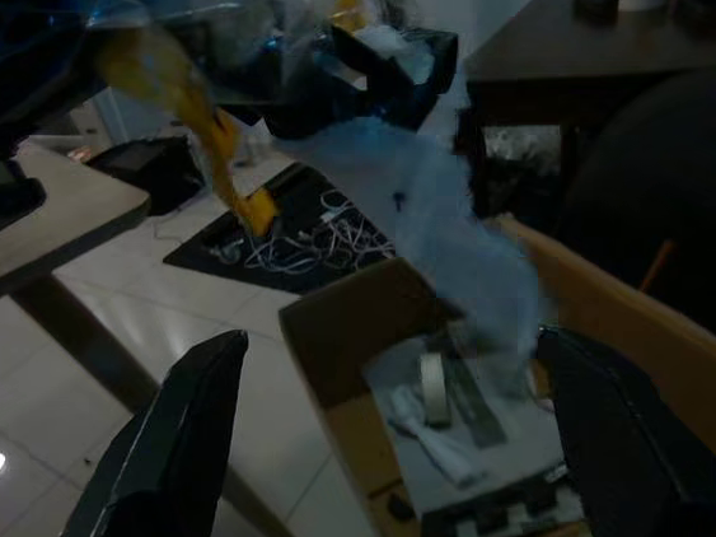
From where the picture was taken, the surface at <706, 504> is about 6.4 centimetres away.
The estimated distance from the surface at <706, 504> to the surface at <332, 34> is 12.7 centimetres.
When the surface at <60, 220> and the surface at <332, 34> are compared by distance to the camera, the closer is the surface at <332, 34>.
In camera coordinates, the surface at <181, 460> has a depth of 7.0 centimetres.
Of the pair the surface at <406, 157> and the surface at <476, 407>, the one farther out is the surface at <476, 407>.
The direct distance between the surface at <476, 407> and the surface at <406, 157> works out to 51.5 centimetres.
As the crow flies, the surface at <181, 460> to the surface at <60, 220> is 55.6 centimetres.
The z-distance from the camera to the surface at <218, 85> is 12.8 centimetres.
